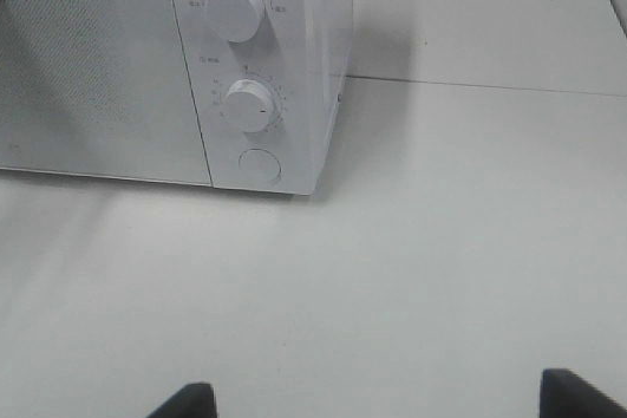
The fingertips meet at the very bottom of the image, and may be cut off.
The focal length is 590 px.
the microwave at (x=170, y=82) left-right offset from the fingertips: 6 in to the left
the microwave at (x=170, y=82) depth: 18 in
